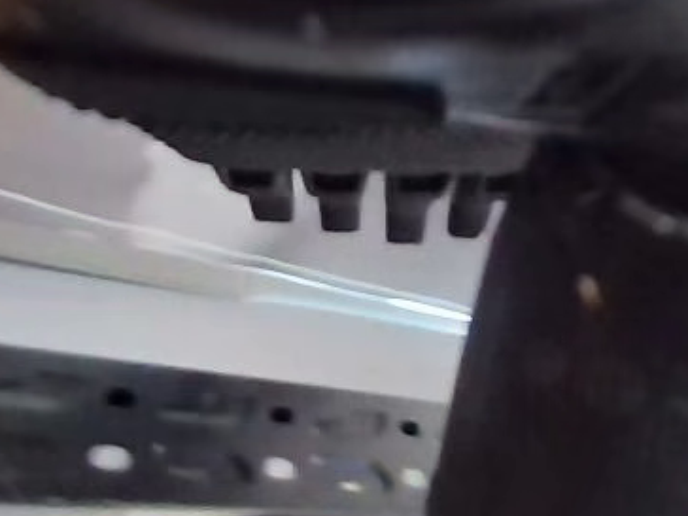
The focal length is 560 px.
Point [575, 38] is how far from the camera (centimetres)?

about 4.9cm

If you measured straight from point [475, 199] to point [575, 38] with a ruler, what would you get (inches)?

about 2.3in

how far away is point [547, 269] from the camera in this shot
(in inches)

about 2.2in

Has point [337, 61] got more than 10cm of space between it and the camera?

no

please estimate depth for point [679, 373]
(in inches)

about 1.9in

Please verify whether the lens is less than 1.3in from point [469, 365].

no

